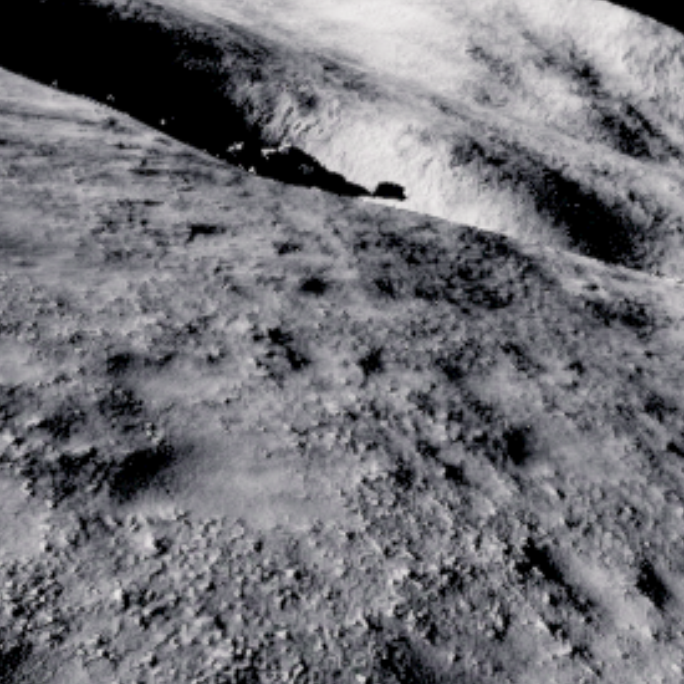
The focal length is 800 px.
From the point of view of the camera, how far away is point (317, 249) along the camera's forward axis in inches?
519

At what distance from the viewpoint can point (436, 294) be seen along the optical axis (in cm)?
1303

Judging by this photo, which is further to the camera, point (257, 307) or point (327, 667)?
point (257, 307)

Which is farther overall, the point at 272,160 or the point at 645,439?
the point at 272,160

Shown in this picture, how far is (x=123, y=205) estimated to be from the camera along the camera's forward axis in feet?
39.2

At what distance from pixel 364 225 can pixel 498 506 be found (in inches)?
398

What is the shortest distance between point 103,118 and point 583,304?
34.6 ft

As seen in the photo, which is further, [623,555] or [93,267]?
[93,267]

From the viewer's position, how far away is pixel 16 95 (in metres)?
17.1

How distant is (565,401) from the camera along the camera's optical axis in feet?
33.2

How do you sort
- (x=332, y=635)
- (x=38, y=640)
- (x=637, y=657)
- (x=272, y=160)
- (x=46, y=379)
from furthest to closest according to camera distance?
(x=272, y=160), (x=46, y=379), (x=637, y=657), (x=332, y=635), (x=38, y=640)

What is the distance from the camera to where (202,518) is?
5285mm

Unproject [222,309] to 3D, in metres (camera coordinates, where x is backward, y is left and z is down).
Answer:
(-9.34, 1.27, -0.30)

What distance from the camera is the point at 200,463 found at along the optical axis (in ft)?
19.7

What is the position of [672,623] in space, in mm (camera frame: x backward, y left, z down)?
(-5769, -2623, 2223)

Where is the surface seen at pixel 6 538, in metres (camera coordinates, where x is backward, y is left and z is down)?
(-4.53, 1.80, 1.10)

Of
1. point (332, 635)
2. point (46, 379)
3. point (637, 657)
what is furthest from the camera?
point (46, 379)

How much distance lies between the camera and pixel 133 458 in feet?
19.0

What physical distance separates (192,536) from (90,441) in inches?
48.2

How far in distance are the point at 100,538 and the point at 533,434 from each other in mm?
5316

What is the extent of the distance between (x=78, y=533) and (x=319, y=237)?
974cm

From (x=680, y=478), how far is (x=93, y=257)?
7.16m

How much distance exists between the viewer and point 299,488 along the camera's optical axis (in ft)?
20.0
